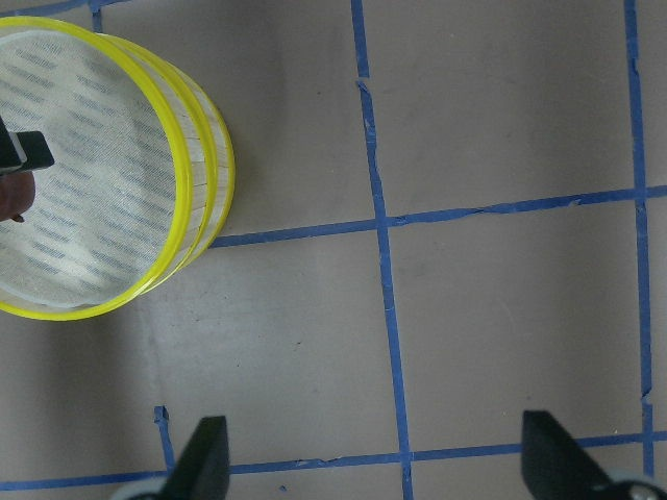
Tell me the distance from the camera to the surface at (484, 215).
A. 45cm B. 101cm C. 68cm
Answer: A.
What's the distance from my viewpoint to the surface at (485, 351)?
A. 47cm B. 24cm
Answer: A.
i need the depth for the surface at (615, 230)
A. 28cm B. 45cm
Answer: B.
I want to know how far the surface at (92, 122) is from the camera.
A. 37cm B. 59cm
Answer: A.
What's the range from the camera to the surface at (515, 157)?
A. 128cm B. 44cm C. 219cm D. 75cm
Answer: B.
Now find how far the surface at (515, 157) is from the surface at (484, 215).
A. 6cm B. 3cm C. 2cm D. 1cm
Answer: A.
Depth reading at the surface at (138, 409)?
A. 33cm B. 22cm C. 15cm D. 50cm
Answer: D.
